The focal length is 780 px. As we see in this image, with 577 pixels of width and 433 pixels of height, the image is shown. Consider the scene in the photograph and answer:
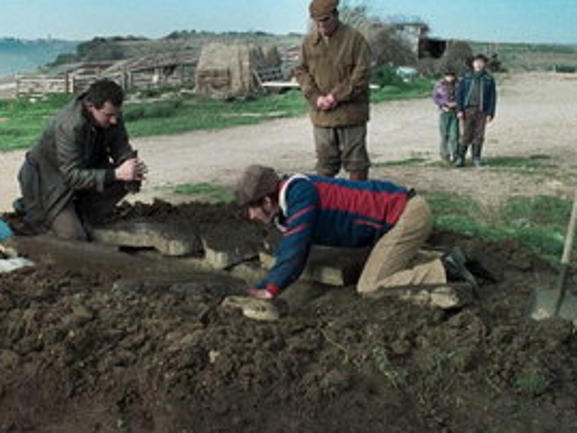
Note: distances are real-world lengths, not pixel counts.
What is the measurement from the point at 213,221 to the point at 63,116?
5.04 feet

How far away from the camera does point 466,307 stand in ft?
15.5

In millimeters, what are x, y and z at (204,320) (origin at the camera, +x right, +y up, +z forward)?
(-482, -595, 4471)

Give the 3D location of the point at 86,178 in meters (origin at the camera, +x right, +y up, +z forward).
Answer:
(-1.49, 0.28, 5.66)

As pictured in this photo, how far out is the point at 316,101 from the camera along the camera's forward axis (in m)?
7.14

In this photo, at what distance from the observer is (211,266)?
5.49m

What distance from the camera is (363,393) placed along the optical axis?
13.0 feet

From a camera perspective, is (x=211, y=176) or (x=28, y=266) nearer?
(x=28, y=266)

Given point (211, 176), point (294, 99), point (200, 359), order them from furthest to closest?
point (294, 99)
point (211, 176)
point (200, 359)

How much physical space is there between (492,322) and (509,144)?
33.1 ft

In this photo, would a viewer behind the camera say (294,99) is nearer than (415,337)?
No

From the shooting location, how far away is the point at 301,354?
4.17 m

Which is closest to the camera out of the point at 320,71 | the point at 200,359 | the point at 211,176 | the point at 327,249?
the point at 200,359

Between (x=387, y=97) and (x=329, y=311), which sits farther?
(x=387, y=97)

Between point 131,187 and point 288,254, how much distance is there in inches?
80.0

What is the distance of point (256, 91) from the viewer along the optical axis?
2406 centimetres

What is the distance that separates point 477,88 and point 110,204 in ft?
22.1

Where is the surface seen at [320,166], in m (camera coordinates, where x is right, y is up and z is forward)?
(0.29, 0.47, 7.37)

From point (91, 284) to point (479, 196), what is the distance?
5.88m

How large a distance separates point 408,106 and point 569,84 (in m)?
8.78

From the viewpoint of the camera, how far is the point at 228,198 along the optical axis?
961 centimetres

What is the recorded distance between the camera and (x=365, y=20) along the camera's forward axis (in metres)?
28.5

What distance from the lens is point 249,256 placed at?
5487 millimetres
